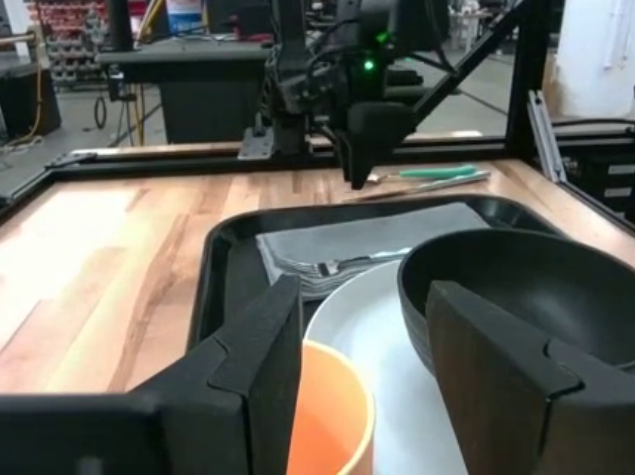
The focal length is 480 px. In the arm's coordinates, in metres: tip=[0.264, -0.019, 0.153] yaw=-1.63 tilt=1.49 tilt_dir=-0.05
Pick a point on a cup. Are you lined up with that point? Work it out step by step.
Cup: pixel (333, 401)
Going straight down, the gripper lands: below the image
Gap right in the image ≈ -0.008 m
Gap up in the image ≈ 0.071 m
Image right, in the arm's axes = (cos(yaw), sin(yaw)) = (cos(-1.63), sin(-1.63)) = (-0.059, -0.998)
Image up, in the arm's axes = (-sin(yaw), cos(yaw)) = (0.998, -0.059)
Move = gap right × image right + gap up × image up = -0.008 × (-0.059, -0.998) + 0.071 × (0.998, -0.059) = (0.071, 0.004) m
New position = tip + move = (0.264, -0.019) + (0.071, 0.004) = (0.335, -0.015) m
Distance to move = √(0.071² + 0.004²) = 0.071 m
Lined up (within 0.02 m)? 0.071 ≥ 0.02, so no
